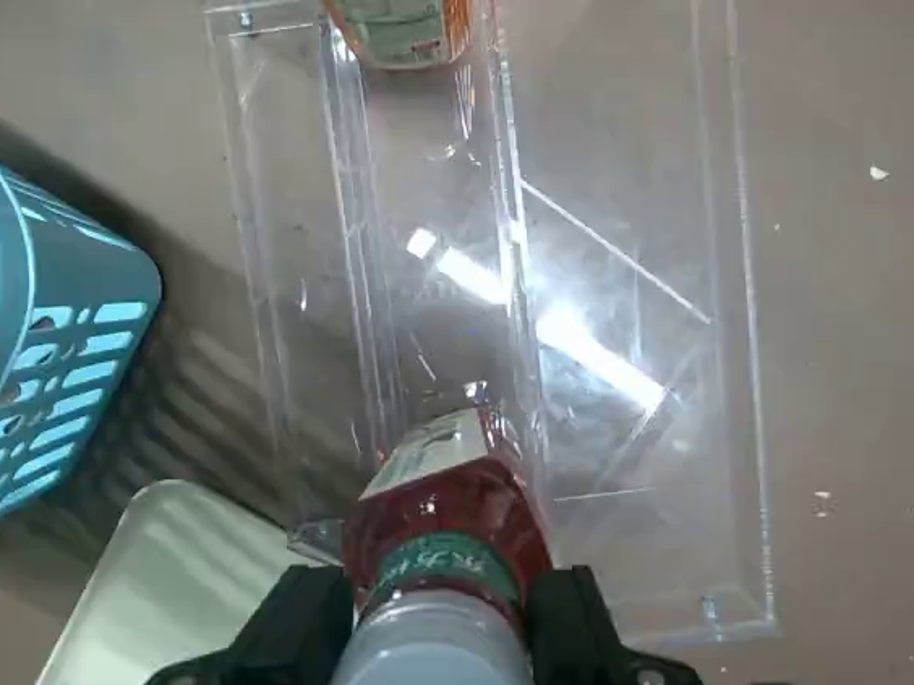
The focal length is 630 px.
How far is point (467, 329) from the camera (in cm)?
38.3
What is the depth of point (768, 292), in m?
0.379
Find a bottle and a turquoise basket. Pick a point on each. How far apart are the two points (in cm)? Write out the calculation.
Bottle: at (394, 33), depth ≈ 25.3 cm
Turquoise basket: at (59, 298), depth ≈ 26.7 cm
Gap across the image ≈ 18.1 cm
Depth gap = 26.7 − 25.3 = 1.4 cm
Total distance = √(gap across the image² + depth gap²) = √(18.1² + 1.4²) = 18.2 cm
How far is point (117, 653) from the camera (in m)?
0.409
